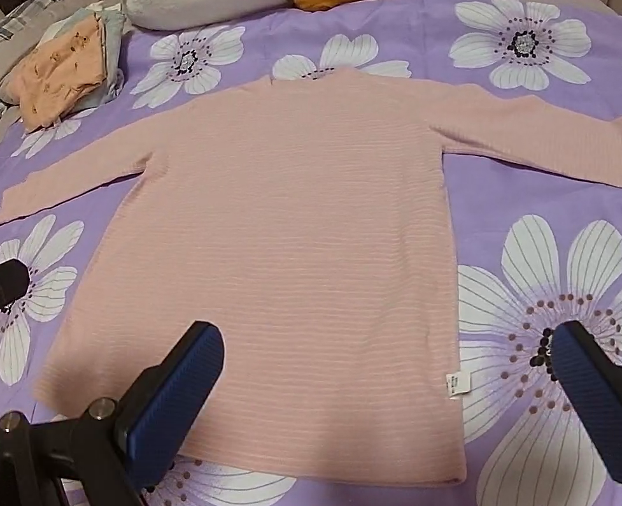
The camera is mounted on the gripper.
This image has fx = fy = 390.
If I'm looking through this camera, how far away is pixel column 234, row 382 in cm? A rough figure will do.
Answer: 28
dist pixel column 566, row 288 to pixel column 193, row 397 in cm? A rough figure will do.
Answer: 29
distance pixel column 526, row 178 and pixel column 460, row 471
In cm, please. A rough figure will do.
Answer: 28
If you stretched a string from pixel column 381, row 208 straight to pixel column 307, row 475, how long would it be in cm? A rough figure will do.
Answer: 24
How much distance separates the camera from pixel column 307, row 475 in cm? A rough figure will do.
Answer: 23
